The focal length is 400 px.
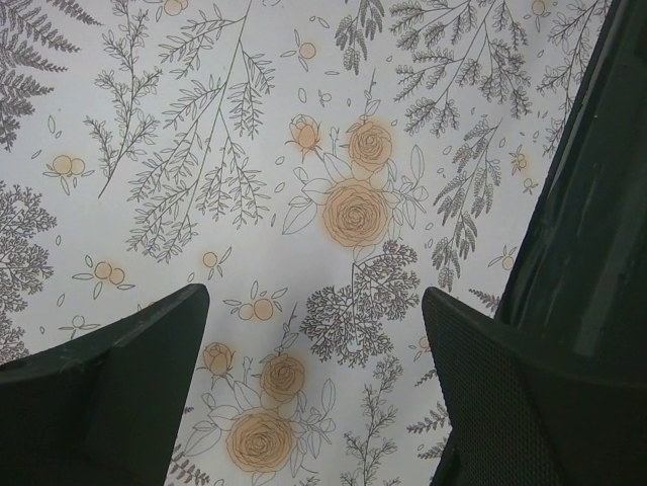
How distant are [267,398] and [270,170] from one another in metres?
0.134

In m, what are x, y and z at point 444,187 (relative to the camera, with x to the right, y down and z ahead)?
(0.079, -0.036, 0.242)

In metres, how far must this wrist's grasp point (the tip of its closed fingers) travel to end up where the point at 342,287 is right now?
0.090

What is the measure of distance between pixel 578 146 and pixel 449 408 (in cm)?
21.9

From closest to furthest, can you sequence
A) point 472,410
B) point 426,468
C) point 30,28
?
point 472,410 < point 30,28 < point 426,468

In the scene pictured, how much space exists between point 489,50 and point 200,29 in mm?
173

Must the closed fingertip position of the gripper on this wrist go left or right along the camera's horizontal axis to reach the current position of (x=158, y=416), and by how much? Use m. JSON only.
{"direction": "left", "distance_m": 0.041}

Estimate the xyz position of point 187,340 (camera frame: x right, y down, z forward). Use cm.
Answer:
(-4.2, 3.0, 12.8)

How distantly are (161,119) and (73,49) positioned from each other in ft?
0.190

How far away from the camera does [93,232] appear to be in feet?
0.711

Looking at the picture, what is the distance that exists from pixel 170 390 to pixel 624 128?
30.8 centimetres

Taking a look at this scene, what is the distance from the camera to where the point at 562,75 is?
0.816ft

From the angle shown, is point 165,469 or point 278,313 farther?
point 278,313

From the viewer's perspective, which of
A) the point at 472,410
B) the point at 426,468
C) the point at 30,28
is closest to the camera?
the point at 472,410

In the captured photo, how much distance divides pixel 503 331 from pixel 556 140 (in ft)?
0.677

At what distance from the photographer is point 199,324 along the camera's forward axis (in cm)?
14.3

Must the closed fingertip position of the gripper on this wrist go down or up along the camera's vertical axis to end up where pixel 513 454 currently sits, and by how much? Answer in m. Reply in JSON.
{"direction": "down", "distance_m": 0.024}

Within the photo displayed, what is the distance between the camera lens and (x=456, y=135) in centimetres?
24.1

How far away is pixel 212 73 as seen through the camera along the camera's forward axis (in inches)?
8.68

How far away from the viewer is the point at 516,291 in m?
0.252

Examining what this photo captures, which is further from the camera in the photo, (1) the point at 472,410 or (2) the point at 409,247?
(2) the point at 409,247

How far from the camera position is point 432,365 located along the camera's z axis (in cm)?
24.7

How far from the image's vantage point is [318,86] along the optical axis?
9.00 inches

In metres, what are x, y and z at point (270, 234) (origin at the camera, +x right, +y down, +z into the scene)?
(-0.026, -0.007, 0.230)

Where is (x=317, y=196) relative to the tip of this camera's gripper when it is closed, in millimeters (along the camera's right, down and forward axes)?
(3, -47, 83)

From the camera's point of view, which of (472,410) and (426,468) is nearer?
(472,410)

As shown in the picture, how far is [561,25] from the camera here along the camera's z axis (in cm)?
24.7
